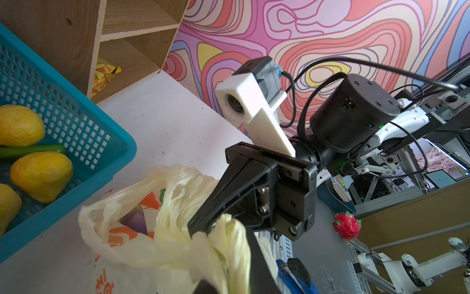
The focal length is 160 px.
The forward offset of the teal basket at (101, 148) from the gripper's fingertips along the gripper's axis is 0.177 metres.
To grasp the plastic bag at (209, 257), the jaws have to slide left.
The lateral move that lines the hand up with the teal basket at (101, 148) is 0.216 metres to the left.
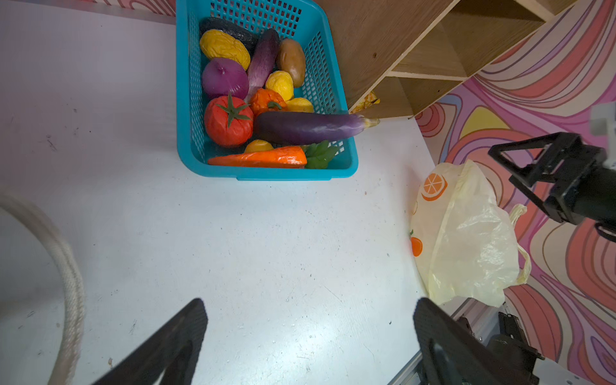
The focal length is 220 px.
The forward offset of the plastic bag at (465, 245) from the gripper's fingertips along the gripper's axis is 0.257 metres.
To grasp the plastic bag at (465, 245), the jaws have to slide right.
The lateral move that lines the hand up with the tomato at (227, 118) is 0.119 metres to the left.
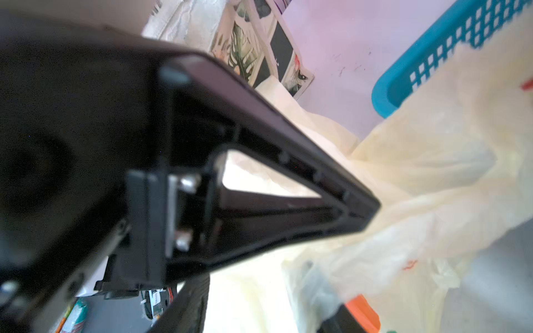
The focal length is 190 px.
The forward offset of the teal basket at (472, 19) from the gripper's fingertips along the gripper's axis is 0.159 metres.
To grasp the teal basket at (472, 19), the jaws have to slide right.
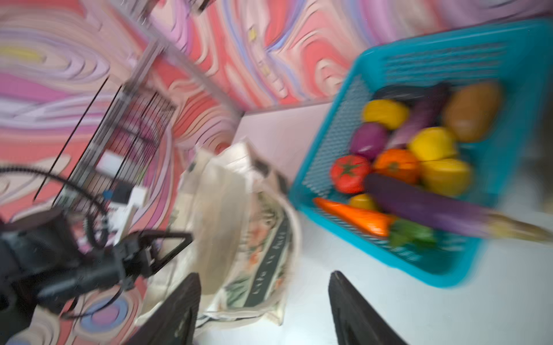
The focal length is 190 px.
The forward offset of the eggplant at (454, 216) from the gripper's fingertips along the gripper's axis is 0.103 metres.
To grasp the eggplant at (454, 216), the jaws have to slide right.
